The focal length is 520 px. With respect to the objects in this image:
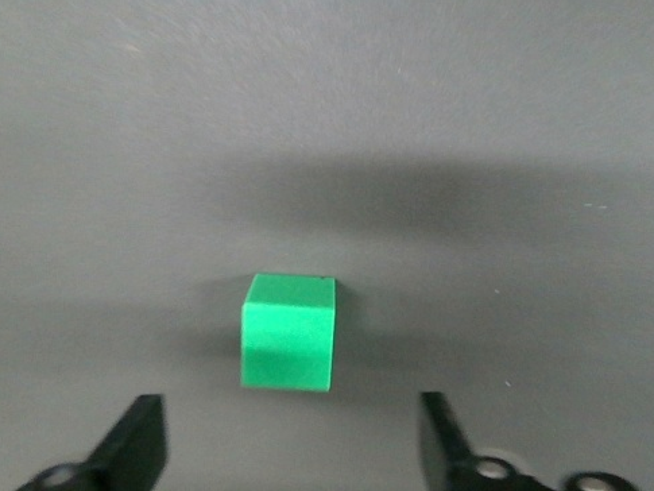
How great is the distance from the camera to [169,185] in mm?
215

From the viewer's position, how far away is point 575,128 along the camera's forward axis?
20.6 centimetres

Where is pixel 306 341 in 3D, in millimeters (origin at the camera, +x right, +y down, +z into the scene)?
(-7, 35, 192)

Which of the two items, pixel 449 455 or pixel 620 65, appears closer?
pixel 449 455

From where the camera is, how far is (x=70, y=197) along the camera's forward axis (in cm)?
21.7

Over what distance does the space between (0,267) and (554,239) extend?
0.24m

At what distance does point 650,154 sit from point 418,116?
9.5 centimetres

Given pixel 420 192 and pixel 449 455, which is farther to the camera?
pixel 420 192

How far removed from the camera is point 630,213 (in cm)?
21.5

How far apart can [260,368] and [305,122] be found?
97 millimetres

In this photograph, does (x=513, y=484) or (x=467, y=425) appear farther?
(x=467, y=425)

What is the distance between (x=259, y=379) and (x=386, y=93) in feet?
0.39

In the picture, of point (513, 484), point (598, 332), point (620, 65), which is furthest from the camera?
point (598, 332)

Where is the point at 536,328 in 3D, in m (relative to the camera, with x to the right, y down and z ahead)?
(0.092, 0.037, 0.230)

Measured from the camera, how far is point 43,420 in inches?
9.71

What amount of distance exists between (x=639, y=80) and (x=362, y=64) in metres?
0.11

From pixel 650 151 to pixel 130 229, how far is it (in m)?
0.22

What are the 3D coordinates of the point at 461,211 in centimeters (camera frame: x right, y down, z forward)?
(5.6, -1.4, 21.6)

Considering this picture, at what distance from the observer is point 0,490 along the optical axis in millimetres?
258

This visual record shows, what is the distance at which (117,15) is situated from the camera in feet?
0.65

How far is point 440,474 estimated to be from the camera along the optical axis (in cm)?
12.7

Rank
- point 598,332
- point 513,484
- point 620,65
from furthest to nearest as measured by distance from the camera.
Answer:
point 598,332 → point 620,65 → point 513,484

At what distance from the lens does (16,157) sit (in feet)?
0.70
